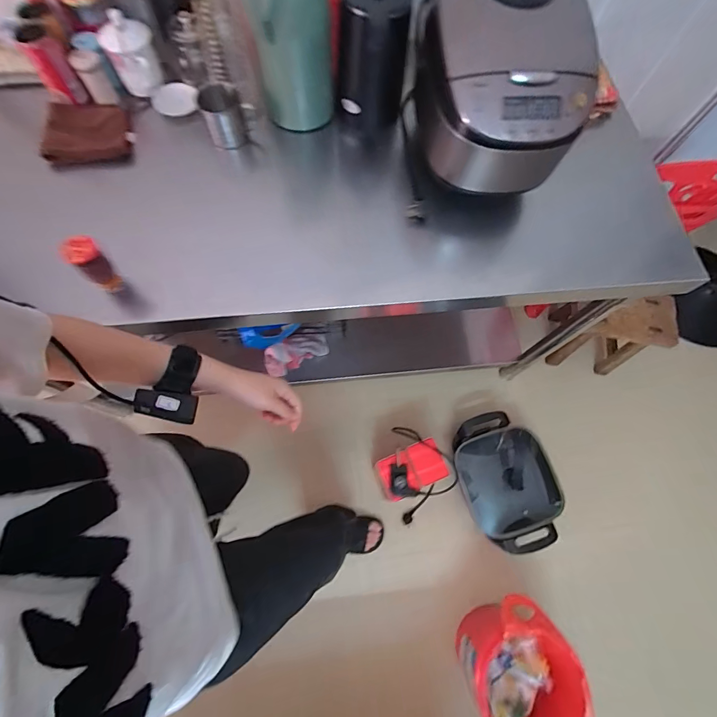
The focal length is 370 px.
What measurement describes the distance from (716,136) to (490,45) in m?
1.131

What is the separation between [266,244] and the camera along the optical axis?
0.989 meters

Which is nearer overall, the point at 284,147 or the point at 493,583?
the point at 284,147

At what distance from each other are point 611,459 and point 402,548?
826 mm

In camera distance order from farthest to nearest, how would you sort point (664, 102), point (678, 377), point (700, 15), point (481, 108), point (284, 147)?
point (678, 377) → point (664, 102) → point (700, 15) → point (284, 147) → point (481, 108)

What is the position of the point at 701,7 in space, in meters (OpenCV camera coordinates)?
(0.852, -0.873, 0.928)

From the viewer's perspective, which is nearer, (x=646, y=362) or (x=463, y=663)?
(x=463, y=663)

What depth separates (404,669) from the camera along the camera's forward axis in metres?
1.120

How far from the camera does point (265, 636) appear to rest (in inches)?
23.16

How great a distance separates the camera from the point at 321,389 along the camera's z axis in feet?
4.169

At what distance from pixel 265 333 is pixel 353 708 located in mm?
1112

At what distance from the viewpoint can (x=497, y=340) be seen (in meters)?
1.619

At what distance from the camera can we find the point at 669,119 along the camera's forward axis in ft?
3.853

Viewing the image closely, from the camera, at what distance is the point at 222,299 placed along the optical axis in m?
1.036

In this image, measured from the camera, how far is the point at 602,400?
144.1 centimetres

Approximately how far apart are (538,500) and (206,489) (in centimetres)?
103.2

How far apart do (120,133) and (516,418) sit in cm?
139.5

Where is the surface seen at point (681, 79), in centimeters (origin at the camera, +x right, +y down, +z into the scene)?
(92.9, -80.2, 107.6)

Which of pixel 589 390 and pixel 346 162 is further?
pixel 589 390

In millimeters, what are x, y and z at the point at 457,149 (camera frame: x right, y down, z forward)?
(175, -369, 659)

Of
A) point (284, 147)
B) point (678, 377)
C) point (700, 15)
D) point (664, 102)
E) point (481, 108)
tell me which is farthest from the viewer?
point (678, 377)

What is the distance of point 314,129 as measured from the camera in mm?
776

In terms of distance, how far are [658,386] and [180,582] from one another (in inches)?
65.43
